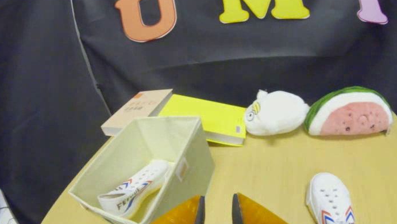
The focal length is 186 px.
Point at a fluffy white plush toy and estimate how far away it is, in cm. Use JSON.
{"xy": [275, 112], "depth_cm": 49.2}
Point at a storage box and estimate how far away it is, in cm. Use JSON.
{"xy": [186, 162], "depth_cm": 30.7}
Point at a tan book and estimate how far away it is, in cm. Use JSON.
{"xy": [137, 110], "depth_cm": 57.0}
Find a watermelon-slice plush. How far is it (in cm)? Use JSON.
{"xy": [350, 110], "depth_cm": 41.0}
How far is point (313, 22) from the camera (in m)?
0.537
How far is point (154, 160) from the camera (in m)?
0.495
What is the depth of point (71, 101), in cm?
68.0
